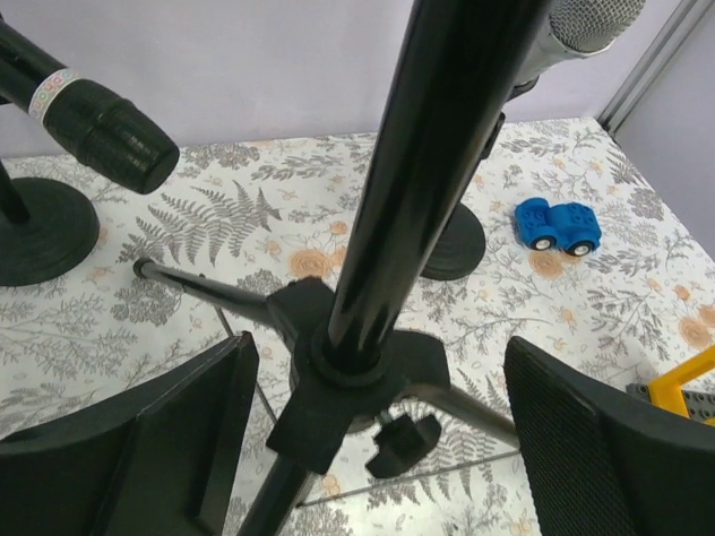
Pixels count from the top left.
**How far away from the fingertips is the black microphone located at (91, 119)? In cm, please. Number only.**
21.7

**Determine the left-right offset of the round-based holder located at (7, 254) from the fingertips. In cm, please.**
30.8 to the left

**From the fingertips, how far forward (along the gripper axis) is the round-based holder located at (7, 254)? In cm, please. Number only.**
18.6

